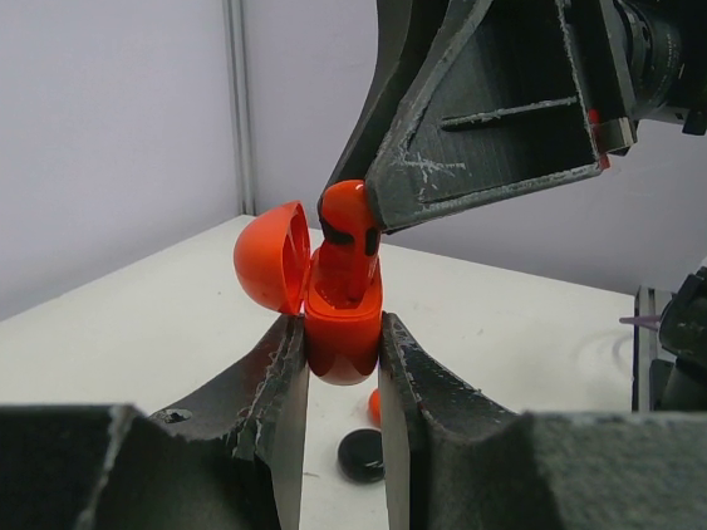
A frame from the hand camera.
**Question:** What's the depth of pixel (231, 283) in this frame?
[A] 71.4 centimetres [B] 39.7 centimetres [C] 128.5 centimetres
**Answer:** A

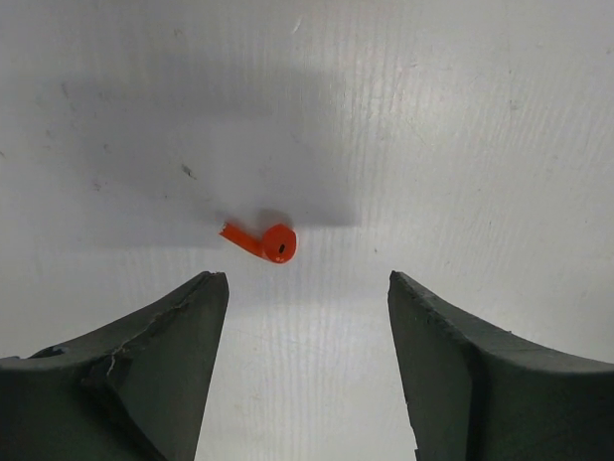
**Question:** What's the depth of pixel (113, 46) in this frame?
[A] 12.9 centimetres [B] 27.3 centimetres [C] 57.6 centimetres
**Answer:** A

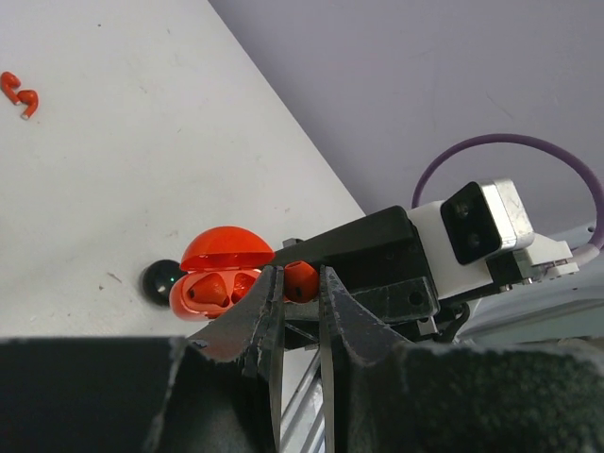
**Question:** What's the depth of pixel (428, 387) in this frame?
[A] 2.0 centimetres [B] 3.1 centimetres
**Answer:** B

